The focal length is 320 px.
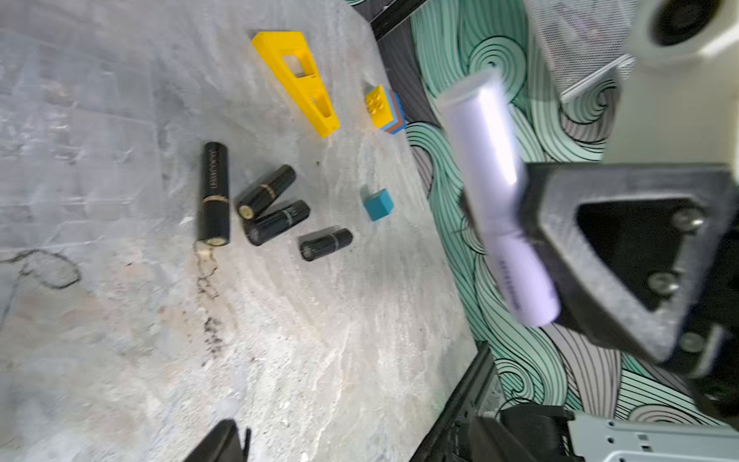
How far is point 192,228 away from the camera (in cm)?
24.5

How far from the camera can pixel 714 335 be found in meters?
0.114

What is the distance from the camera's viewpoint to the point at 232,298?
25.2 cm

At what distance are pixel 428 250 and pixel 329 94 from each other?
31.2cm

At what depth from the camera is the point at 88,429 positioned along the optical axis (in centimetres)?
15.8

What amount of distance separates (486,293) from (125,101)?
0.707 m

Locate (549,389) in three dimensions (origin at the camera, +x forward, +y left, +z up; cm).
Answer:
(68.5, -38.1, -31.7)

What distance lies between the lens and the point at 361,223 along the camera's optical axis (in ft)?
1.482

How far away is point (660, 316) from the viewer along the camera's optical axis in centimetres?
11.1

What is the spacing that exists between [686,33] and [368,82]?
0.550 m

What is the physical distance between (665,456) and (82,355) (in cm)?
51.5

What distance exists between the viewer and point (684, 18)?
0.481 ft

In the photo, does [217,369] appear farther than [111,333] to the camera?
Yes

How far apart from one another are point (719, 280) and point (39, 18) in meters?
0.377

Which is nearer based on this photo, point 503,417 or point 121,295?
point 121,295

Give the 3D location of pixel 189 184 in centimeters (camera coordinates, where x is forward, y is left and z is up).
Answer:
(25.6, 14.4, 3.4)

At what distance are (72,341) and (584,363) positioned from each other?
0.787 metres

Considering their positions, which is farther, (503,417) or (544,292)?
(503,417)

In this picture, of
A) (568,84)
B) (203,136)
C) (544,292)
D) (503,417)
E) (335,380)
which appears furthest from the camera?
(568,84)

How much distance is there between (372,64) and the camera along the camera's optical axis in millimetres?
692

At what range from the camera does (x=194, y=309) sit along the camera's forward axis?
0.737ft

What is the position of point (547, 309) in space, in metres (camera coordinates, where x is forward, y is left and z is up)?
(0.111, -0.060, -0.025)

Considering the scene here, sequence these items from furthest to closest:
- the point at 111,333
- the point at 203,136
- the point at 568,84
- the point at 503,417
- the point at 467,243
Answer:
1. the point at 467,243
2. the point at 568,84
3. the point at 503,417
4. the point at 203,136
5. the point at 111,333
